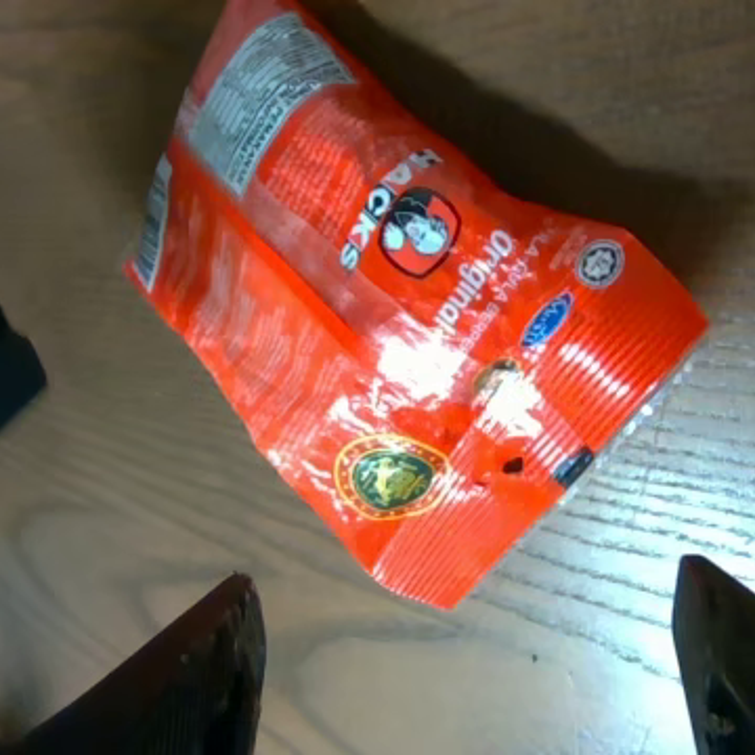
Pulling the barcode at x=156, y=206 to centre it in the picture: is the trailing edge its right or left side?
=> Left.
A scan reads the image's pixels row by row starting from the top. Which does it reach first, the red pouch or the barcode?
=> The barcode.
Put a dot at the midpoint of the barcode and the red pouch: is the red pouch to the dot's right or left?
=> Right.
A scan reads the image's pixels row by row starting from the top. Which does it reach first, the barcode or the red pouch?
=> The barcode.
